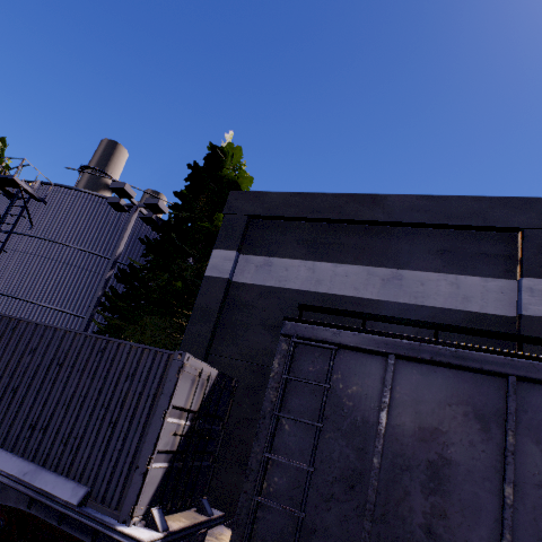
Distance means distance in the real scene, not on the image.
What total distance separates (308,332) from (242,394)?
19.4 feet

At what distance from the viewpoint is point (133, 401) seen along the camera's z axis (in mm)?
5873

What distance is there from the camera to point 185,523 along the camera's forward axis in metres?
5.80

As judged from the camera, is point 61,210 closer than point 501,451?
No

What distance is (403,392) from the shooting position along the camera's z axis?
4.54 metres

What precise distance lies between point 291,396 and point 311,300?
6.24m

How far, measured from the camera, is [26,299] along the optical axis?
52.5 ft

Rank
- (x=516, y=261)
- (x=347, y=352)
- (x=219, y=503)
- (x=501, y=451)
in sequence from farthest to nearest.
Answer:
(x=516, y=261), (x=219, y=503), (x=347, y=352), (x=501, y=451)

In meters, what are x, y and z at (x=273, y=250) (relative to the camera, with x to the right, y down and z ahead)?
(0.07, -0.66, 12.18)

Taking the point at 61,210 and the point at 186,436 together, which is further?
the point at 61,210

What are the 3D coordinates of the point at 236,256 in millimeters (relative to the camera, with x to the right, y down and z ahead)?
(-1186, -442, 12252)

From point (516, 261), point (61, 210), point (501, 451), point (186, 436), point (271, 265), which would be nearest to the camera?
point (501, 451)

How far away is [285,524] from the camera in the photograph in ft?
13.8

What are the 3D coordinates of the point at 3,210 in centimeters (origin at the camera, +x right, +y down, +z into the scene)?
(-1396, -311, 1853)

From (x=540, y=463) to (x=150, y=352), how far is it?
5577mm

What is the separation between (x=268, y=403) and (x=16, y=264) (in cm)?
1704

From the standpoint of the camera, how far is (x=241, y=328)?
1119 cm

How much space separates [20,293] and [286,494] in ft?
55.0

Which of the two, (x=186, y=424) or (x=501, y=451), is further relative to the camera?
(x=186, y=424)

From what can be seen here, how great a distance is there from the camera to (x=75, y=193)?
18359 mm

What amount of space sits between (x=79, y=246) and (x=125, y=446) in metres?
14.3

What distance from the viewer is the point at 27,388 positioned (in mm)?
6607

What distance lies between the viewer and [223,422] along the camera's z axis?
7.64m
